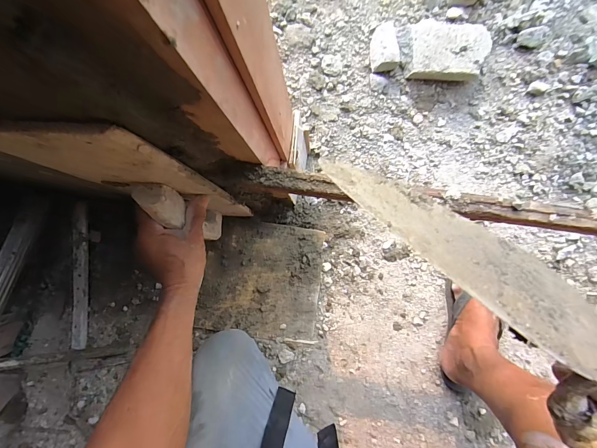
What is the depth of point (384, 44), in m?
0.629
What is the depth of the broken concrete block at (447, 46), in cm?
63.8
